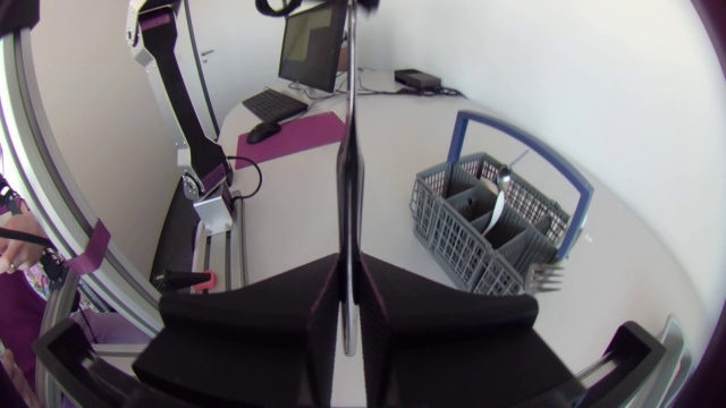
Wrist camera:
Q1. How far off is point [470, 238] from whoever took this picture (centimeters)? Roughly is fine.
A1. 28 centimeters

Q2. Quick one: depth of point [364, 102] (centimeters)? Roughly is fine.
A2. 98 centimeters

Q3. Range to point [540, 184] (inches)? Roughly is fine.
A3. 19 inches

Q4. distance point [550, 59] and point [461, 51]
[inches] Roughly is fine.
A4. 17 inches

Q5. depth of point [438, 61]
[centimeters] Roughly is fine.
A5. 105 centimeters

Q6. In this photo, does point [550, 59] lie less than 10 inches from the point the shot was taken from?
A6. Nope

